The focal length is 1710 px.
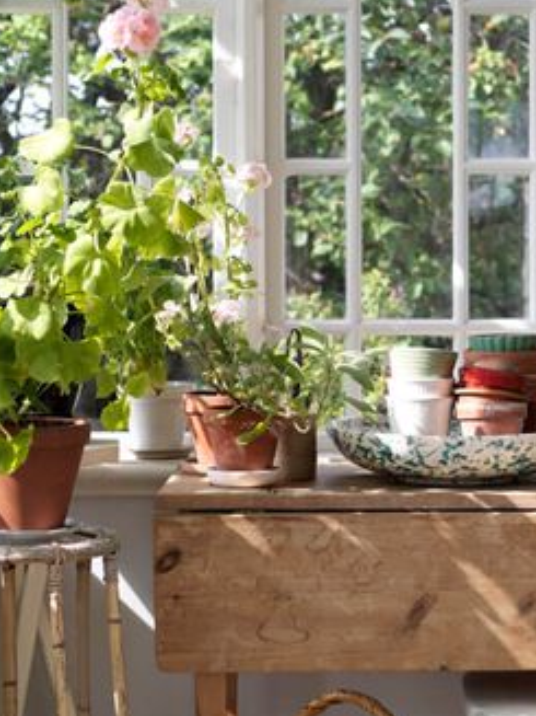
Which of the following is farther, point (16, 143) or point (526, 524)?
point (16, 143)

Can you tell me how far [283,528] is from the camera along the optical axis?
272 cm

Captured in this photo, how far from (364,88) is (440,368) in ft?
2.61

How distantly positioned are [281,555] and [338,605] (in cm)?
12

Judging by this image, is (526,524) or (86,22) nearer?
(526,524)

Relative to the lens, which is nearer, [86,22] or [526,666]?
[526,666]

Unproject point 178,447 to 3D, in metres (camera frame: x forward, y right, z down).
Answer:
(3.35, -0.17, 0.18)

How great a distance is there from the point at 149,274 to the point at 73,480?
1.12 feet

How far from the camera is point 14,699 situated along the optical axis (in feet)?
9.35

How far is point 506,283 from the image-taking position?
341cm

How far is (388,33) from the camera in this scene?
3414mm

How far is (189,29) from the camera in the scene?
344cm

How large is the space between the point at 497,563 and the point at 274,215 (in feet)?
3.27

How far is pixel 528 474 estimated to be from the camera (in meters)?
2.86

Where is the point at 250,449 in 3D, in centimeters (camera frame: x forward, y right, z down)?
(281, -3, 15)

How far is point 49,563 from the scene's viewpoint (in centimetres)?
257

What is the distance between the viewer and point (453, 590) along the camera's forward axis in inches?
107

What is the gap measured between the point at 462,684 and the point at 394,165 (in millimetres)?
1042

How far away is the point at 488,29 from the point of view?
341 centimetres

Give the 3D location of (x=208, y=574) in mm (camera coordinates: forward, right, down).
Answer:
(2719, -93, 343)

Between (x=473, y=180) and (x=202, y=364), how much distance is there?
863mm
